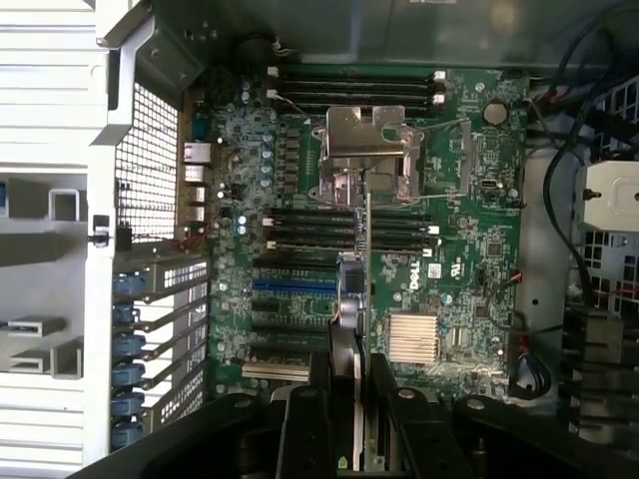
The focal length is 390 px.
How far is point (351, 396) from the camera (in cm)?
12.7
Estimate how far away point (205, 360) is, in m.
0.375
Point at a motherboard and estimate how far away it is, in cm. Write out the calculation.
Pixel: (444, 209)
Opposite edges: (207, 230), (518, 233)
Size in pixels = √((518 − 207)² + (233 − 230)²) = 311 px
Physical size ≈ 28.5 cm
Distance = focal length × physical size ÷ size in pixels = 390 × 28.5 ÷ 311 = 35.7 cm
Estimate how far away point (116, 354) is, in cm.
25.2
